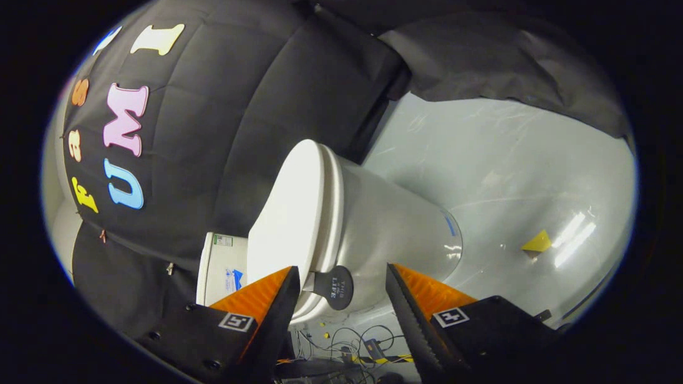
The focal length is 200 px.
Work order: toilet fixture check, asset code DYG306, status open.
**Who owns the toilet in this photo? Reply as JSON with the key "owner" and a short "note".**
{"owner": null, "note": "The photo can't show who owns it."}

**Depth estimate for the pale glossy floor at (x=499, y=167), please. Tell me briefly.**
38.5 cm or so.

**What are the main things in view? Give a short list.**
Toilet, gripper fingers, black cloth, colourful letters, cables, glossy floor, small yellow object

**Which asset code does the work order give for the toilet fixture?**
DYG306

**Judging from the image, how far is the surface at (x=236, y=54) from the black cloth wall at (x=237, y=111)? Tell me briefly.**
roughly 27.2 cm

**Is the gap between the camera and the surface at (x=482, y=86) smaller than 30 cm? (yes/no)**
No.

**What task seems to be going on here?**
Possibly handling the toilet's lid or seat with a gripper

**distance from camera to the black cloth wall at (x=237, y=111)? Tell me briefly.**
Approximately 64.7 cm.

